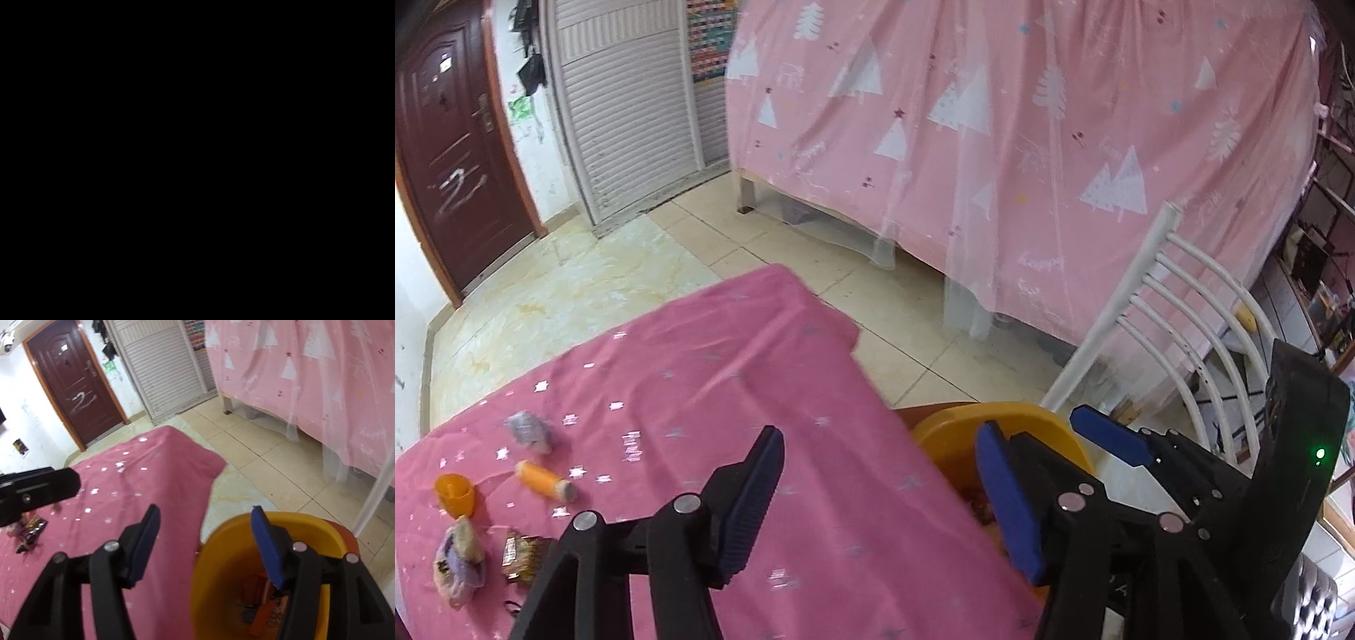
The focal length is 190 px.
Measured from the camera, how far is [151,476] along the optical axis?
0.243m

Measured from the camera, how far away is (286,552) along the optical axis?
0.073m

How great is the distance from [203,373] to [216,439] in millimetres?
1053

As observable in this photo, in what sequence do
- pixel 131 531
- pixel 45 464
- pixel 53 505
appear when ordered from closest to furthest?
pixel 131 531
pixel 53 505
pixel 45 464

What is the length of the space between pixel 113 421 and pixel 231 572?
2.773m

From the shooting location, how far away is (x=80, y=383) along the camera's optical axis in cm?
203.2

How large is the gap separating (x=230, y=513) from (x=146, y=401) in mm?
1619

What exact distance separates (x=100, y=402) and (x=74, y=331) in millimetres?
1164

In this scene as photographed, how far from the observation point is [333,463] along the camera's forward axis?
81.3 cm

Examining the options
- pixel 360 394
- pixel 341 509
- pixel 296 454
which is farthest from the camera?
pixel 296 454

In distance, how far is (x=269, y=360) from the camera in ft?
3.103

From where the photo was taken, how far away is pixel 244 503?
1.073 meters

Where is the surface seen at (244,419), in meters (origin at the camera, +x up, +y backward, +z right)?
(0.553, -1.654, 0.433)

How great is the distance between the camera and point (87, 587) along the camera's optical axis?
0.493 ft

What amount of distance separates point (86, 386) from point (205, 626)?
2861 mm

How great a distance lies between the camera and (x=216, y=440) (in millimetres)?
1571

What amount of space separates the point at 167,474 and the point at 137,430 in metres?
2.273

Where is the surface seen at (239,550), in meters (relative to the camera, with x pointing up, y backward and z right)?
(-0.127, -0.320, 0.074)

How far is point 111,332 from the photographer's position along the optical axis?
1366 mm

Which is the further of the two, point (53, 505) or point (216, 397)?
point (216, 397)

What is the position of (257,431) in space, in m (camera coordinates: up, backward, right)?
(0.393, -1.473, 0.492)

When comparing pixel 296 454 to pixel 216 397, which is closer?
pixel 296 454

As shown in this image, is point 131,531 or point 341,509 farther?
point 341,509
